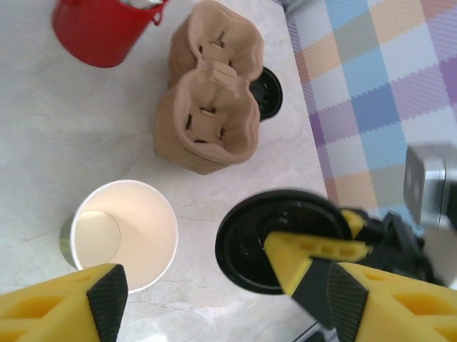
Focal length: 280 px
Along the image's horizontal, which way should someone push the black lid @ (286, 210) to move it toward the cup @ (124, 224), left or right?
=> left
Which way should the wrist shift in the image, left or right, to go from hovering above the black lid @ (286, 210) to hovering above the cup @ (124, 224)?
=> left
